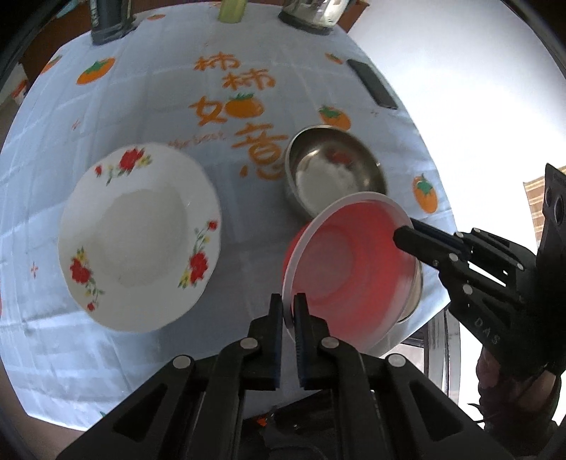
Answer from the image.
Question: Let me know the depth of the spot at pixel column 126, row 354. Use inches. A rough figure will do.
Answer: about 7 in

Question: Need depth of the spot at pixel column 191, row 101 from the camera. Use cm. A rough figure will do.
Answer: about 24 cm

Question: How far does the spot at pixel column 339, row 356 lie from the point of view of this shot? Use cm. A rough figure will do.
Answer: about 7 cm

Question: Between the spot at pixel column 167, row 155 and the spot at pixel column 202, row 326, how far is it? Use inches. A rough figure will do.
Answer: about 7 in

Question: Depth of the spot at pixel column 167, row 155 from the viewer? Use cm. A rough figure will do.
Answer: about 18 cm

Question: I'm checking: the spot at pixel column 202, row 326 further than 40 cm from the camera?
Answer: no

